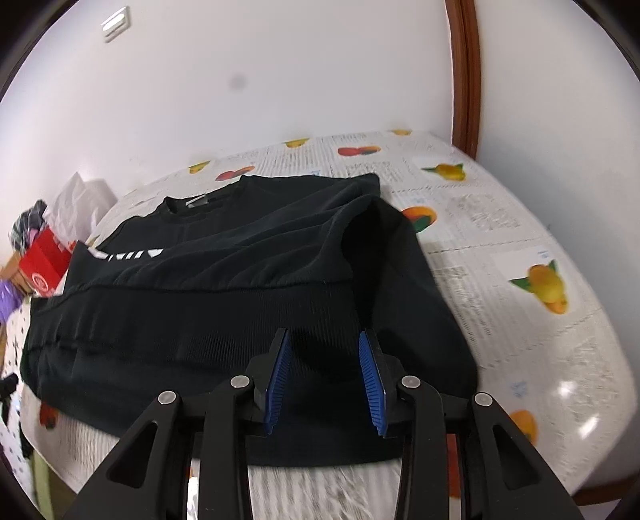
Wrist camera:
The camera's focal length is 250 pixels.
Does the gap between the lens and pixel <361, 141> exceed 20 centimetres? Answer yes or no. Yes
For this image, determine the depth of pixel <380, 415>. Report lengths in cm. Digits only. 6.9
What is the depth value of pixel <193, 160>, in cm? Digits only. 51.9
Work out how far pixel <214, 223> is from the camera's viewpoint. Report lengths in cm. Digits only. 30.3
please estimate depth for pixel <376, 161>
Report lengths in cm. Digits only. 38.9
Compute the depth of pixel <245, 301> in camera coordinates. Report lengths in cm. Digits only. 18.2
